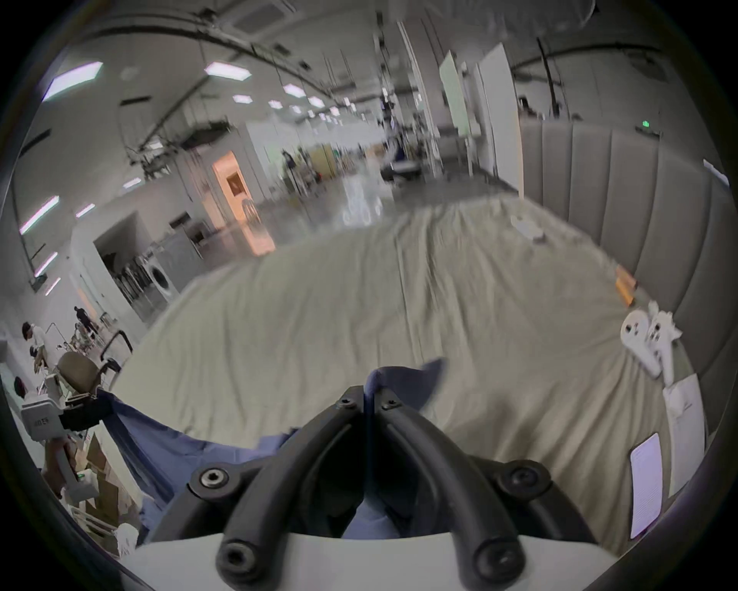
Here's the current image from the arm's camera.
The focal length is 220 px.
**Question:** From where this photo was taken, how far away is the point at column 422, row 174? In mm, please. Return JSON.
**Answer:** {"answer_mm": 3517}

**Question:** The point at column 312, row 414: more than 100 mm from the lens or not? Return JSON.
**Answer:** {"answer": true}

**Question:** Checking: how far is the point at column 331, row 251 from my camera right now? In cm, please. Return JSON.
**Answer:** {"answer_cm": 78.4}

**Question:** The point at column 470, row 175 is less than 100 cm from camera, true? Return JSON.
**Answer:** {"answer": false}

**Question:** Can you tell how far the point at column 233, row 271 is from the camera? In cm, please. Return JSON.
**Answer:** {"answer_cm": 97.4}

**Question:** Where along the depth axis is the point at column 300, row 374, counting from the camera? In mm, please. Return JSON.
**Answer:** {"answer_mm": 390}

